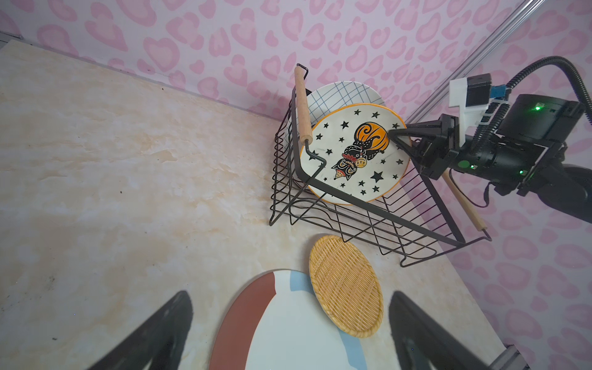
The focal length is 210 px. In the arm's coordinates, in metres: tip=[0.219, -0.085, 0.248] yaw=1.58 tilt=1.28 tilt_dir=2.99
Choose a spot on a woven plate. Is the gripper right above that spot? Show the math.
Woven plate: at (344, 280)
Going straight down, the gripper lands at: (190, 364)
Gap right in the picture ≈ 0.256 m
Gap up in the picture ≈ 0.132 m
Picture right, in the arm's axes = (cos(yaw), sin(yaw)) = (cos(1.58), sin(1.58)) = (-0.009, 1.000)
Picture up, in the arm's axes = (-sin(yaw), cos(yaw)) = (-1.000, -0.009)
Move = gap right × picture right + gap up × picture up = 0.256 × (-0.009, 1.000) + 0.132 × (-1.000, -0.009) = (-0.134, 0.255) m
New position = tip + move = (0.219, -0.085) + (-0.134, 0.255) = (0.085, 0.170) m
Distance to move = √((-0.134)² + 0.255²) = 0.288 m
Lined up (within 0.02 m)? 0.288 ≥ 0.02, so no
